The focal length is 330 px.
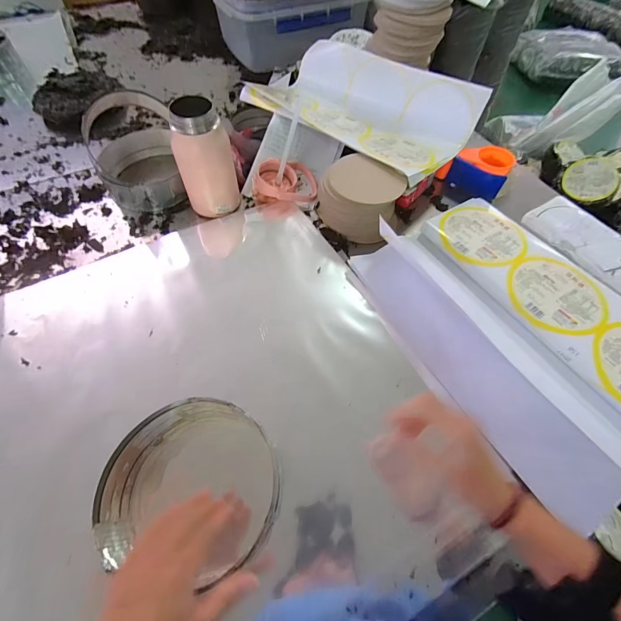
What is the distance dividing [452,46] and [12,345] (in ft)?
4.74

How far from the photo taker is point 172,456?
0.46 m

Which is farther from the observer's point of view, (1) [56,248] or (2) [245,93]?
(2) [245,93]

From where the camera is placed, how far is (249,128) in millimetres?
798

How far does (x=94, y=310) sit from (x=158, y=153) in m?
0.45

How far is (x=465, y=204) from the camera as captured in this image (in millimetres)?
670

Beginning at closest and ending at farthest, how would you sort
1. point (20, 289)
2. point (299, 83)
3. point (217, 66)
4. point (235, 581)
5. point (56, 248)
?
point (235, 581) → point (20, 289) → point (56, 248) → point (299, 83) → point (217, 66)

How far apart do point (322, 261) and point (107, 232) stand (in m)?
0.42

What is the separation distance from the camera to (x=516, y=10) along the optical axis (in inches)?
41.84

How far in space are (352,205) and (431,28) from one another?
0.47 meters

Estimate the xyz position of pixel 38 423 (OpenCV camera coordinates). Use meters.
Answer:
(-0.366, 0.152, 0.439)

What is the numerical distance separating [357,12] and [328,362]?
1.06 meters

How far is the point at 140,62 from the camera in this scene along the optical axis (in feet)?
3.29

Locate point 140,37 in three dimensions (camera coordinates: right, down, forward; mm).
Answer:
(-567, -911, 1088)

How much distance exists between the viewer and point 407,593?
1.188 ft

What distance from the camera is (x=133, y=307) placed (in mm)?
537

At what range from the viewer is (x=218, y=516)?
1.049 ft

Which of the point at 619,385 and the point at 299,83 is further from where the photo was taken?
the point at 299,83

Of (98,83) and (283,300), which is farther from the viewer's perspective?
(98,83)

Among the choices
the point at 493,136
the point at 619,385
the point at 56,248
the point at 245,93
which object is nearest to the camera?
the point at 619,385

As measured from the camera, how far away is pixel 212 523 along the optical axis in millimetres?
311

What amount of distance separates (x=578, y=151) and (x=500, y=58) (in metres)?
0.45

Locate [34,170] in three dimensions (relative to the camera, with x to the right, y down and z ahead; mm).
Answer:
(-618, -313, 729)
